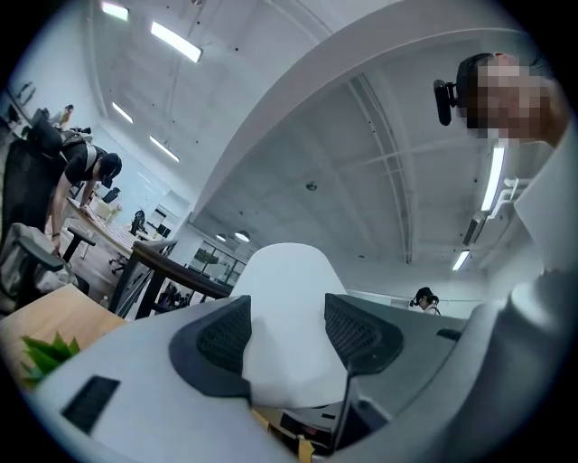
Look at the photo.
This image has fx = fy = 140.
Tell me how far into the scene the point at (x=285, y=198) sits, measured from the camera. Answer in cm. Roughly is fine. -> 420 centimeters.
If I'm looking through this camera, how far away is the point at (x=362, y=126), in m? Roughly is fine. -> 1.82 meters.
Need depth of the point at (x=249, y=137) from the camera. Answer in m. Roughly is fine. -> 1.19 meters.
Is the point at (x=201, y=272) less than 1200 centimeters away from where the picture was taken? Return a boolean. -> True
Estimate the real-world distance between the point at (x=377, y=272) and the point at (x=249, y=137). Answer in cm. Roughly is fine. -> 622 centimeters.
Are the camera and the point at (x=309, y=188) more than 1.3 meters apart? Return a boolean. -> True
